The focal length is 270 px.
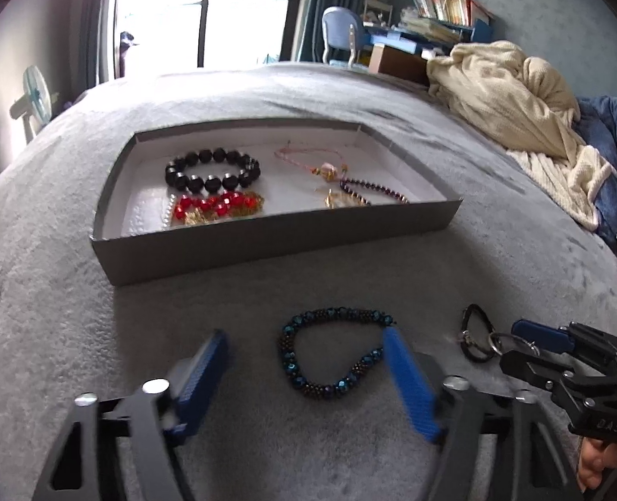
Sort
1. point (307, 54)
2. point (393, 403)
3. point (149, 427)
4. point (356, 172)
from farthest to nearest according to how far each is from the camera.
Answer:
point (307, 54), point (356, 172), point (393, 403), point (149, 427)

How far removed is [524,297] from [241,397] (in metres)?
0.248

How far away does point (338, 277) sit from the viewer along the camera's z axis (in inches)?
6.54

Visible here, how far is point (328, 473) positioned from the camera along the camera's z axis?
0.263 ft

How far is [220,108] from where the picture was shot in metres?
0.404

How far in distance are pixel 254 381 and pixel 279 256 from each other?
8.2 cm

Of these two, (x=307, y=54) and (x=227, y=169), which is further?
(x=307, y=54)

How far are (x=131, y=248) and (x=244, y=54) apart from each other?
2740 millimetres

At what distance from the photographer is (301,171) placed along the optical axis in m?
0.263

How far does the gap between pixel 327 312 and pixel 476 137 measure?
0.963 meters

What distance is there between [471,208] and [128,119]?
1.789 feet

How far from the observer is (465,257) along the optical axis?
208mm

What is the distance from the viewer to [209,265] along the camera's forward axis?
0.489 ft

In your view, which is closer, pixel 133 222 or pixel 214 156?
pixel 133 222

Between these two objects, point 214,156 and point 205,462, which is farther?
point 214,156

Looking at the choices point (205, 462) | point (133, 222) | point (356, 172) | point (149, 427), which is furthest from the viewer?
point (356, 172)

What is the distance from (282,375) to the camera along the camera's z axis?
0.114 metres

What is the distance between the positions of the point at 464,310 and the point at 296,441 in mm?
143

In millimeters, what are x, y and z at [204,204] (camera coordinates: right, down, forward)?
(-78, -35, 188)

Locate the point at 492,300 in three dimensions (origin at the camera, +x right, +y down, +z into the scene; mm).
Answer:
(150, 38, 177)

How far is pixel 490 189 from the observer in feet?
1.177

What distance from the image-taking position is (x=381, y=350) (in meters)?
0.129

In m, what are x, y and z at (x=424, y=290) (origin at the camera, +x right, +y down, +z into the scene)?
(0.081, 0.027, 0.172)
